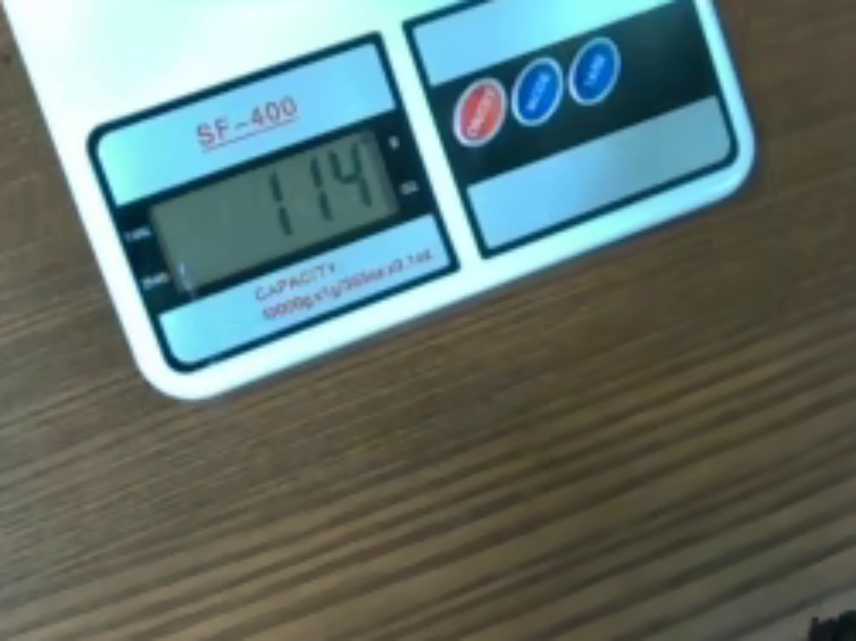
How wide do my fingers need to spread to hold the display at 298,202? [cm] 2.0 cm.
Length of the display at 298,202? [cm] 5.0 cm.
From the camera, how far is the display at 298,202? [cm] 24.0 cm.
